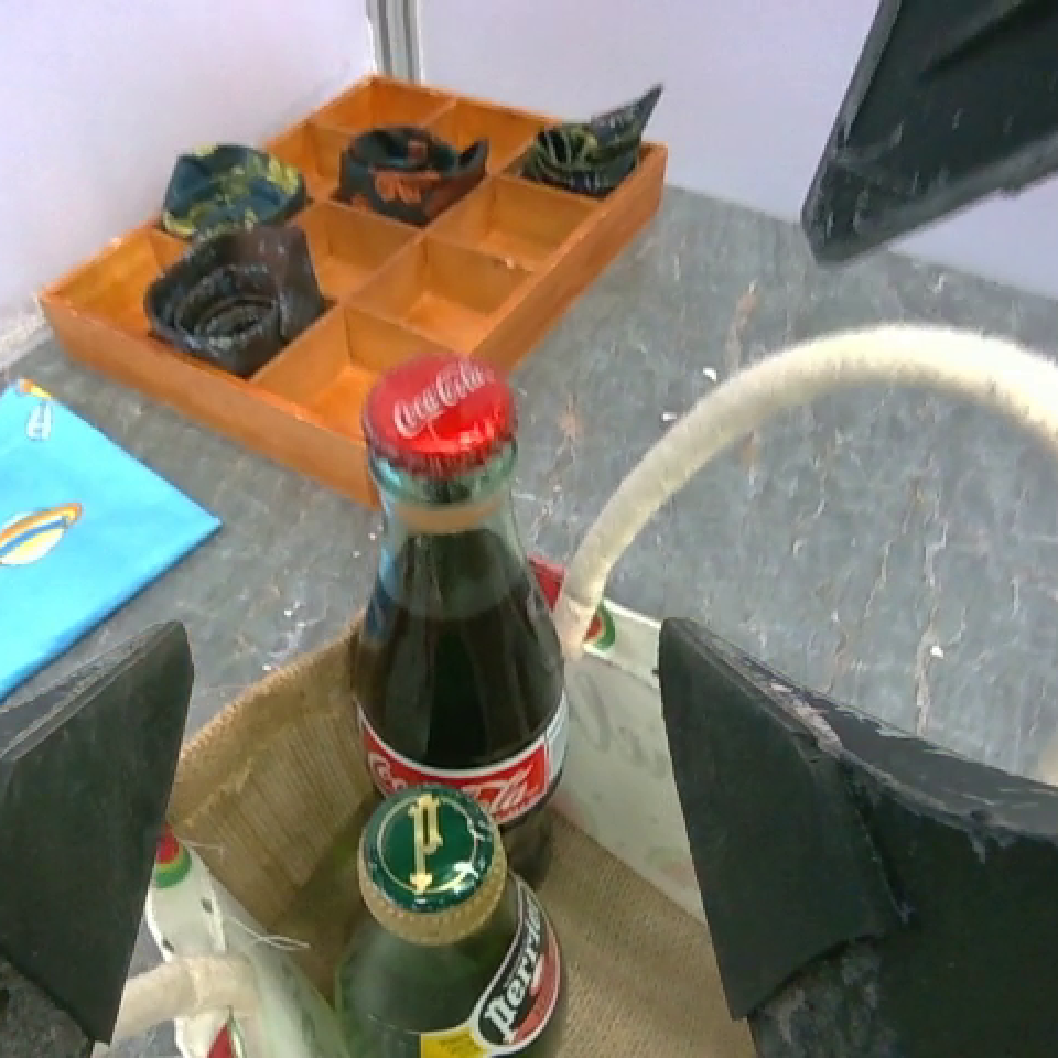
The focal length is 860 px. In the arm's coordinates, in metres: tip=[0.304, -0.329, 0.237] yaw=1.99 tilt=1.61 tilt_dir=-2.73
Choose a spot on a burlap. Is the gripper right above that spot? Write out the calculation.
Burlap: pixel (272, 792)
Spot straight below the gripper: (468, 975)
Error right in the image ≈ -0.053 m
Error up in the image ≈ 0.026 m
Image right, in the arm's axes = (cos(yaw), sin(yaw)) = (cos(1.99), sin(1.99)) = (-0.407, 0.913)
Image up, in the arm's axes = (-sin(yaw), cos(yaw)) = (-0.913, -0.407)
Move = error right * image right + error up * image up = -0.053 * (-0.407, 0.913) + 0.026 * (-0.913, -0.407) = (-0.002, -0.059) m
Goal = tip + move = (0.304, -0.329) + (-0.002, -0.059) = (0.302, -0.388) m
Distance to move = sqrt((-0.002)^2 + (-0.059)^2) = 0.059 m
Lined up (within 0.02 m)? 0.059 >= 0.02, so no
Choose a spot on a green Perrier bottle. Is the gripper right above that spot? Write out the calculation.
Green Perrier bottle: pixel (452, 968)
Spot straight below the gripper: (468, 975)
Error right in the image ≈ 0.000 m
Error up in the image ≈ -0.034 m
Image right, in the arm's axes = (cos(yaw), sin(yaw)) = (cos(1.99), sin(1.99)) = (-0.407, 0.913)
Image up, in the arm's axes = (-sin(yaw), cos(yaw)) = (-0.913, -0.407)
Move = error right * image right + error up * image up = 0.000 * (-0.407, 0.913) + (-0.034) * (-0.913, -0.407) = (0.031, 0.014) m
Goal = tip + move = (0.304, -0.329) + (0.031, 0.014) = (0.335, -0.315) m
Distance to move = sqrt(0.031^2 + 0.014^2) = 0.034 m
Lined up (within 0.02 m)? 0.034 >= 0.02, so no
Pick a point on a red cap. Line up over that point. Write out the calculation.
Red cap: pixel (437, 417)
Spot straight below the gripper: (468, 975)
Error right in the image ≈ 0.004 m
Error up in the image ≈ 0.029 m
Image right, in the arm's axes = (cos(yaw), sin(yaw)) = (cos(1.99), sin(1.99)) = (-0.407, 0.913)
Image up, in the arm's axes = (-sin(yaw), cos(yaw)) = (-0.913, -0.407)
Move = error right * image right + error up * image up = 0.004 * (-0.407, 0.913) + 0.029 * (-0.913, -0.407) = (-0.028, -0.008) m
Goal = tip + move = (0.304, -0.329) + (-0.028, -0.008) = (0.276, -0.337) m
Distance to move = sqrt((-0.028)^2 + (-0.008)^2) = 0.029 m
Lined up before moving (within 0.02 m)? 0.029 >= 0.02, so no
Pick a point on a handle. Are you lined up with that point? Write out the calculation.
Handle: pixel (981, 369)
Spot straight below the gripper: (468, 975)
Error right in the image ≈ 0.089 m
Error up in the image ≈ 0.020 m
Image right, in the arm's axes = (cos(yaw), sin(yaw)) = (cos(1.99), sin(1.99)) = (-0.407, 0.913)
Image up, in the arm's axes = (-sin(yaw), cos(yaw)) = (-0.913, -0.407)
Move = error right * image right + error up * image up = 0.089 * (-0.407, 0.913) + 0.020 * (-0.913, -0.407) = (-0.054, 0.073) m
Goal = tip + move = (0.304, -0.329) + (-0.054, 0.073) = (0.250, -0.256) m
Distance to move = sqrt((-0.054)^2 + 0.073^2) = 0.091 m
Lined up (within 0.02 m)? 0.091 >= 0.02, so no
